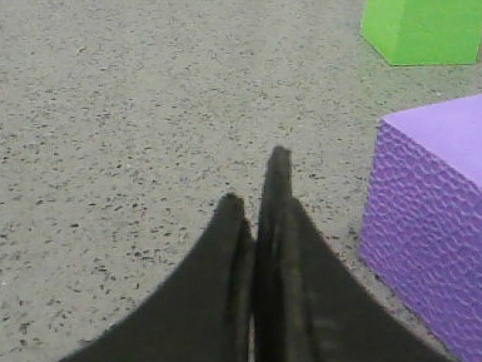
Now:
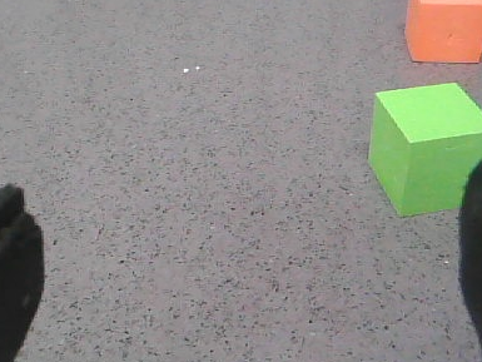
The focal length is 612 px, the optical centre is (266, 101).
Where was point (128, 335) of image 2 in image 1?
[105, 112]
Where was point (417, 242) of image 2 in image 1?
[409, 81]
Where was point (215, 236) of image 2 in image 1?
[202, 63]
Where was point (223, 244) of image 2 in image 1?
[209, 68]
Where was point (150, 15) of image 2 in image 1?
out of view
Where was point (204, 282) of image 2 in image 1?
[188, 88]
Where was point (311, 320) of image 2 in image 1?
[299, 117]
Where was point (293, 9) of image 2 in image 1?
out of view
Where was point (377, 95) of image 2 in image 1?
out of view
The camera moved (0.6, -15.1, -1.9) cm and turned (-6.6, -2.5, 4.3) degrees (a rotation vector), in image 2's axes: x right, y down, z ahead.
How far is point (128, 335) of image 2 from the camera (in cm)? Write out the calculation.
In image 1: (105, 112)
Lens distortion: small
Corrected for the turn = (105, 112) rotated by (6.6, 2.5, -4.3) degrees = (131, 53)
Disparity in y = 53 - 335 = -282 px
Pixels from centre = 53 - 101 = -48 px
Depth = (focal length * move down - pixels from centre * move ahead) / disparity = (612 * (-15.1) - (-48) * (-1.9)) / (-282) = (-9241.2 - 91.2) / (-282) = -9332.4 / (-282) = 33.1 cm
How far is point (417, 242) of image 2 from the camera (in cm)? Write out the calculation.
In image 1: (409, 81)
Lens distortion: small
Corrected for the turn = (409, 81) rotated by (6.6, 2.5, -4.3) degrees = (435, -3)
Disparity in y = -3 - 242 = -245 px
Pixels from centre = -3 - 101 = -104 px
Depth = (focal length * move down - pixels from centre * move ahead) / disparity = (612 * (-15.1) - (-104) * (-1.9)) / (-245) = (-9241.2 - 197.6) / (-245) = -9438.8 / (-245) = 38.5 cm
